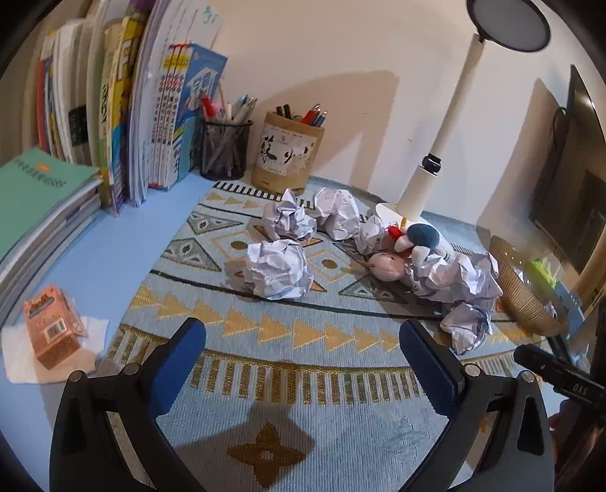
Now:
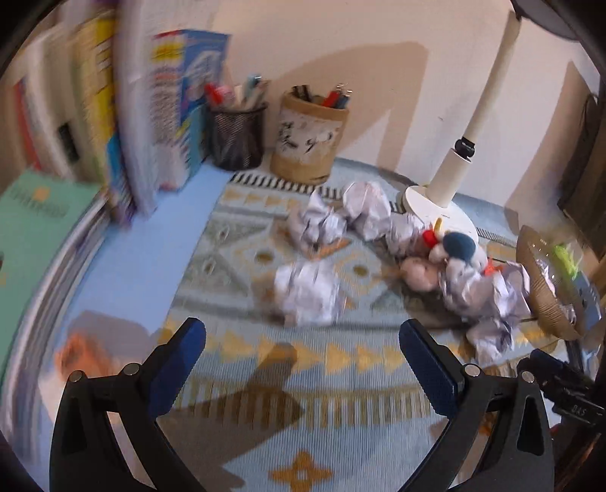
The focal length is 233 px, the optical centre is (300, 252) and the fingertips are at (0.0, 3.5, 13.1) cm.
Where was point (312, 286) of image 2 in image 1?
[281, 256]
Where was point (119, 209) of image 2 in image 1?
[111, 194]
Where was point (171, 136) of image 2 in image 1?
[167, 137]
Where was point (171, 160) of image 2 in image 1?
[163, 160]
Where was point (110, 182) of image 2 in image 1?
[109, 164]
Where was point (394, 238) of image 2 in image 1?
[362, 237]
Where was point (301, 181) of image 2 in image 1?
[278, 191]
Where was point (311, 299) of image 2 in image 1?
[279, 268]
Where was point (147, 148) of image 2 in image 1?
[145, 144]
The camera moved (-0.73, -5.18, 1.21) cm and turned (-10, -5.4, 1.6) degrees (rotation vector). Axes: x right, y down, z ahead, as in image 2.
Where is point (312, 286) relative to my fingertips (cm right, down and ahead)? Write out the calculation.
Same point in image 1: (281, 256)
Lens distortion: small
Corrected for the turn = (281, 256) rotated by (10, 5.4, -1.6) degrees = (303, 215)
Disparity in y = 215 - 286 = -71 px
Pixels from centre = 215 - 252 = -37 px
Depth = (focal length * move down - pixels from centre * move ahead) / disparity = (233 * (-5.18) - (-37) * 1.21) / (-71) = (-1206.94 - (-44.77)) / (-71) = -1162.17 / (-71) = 16.4 cm
Right of the camera = (x - centre x) * depth / focal length = (312 - 300) * 16.4 / 233 = 0.8 cm
Down from the camera = (y - centre y) * depth / focal length = (286 - 252) * 16.4 / 233 = 2.4 cm
From the fingertips = (right, down, depth) - fingertips = (0.8, 2.4, 16.4) - (0.0, 3.5, 13.1) = (0.8, -1.1, 3.3) cm
Between the fingers? no
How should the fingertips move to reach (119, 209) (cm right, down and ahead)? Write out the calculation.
Same point in image 1: (111, 194)
Lens distortion: too large to triangulate
Estimated depth ~ 18.9 cm
Right of the camera ~ -19.2 cm
Down from the camera ~ -4.5 cm
From the fingertips = (right, down, depth) - fingertips = (-19.2, -4.5, 18.9) - (0.0, 3.5, 13.1) = (-19.2, -8.0, 5.8) cm
Between the fingers? no
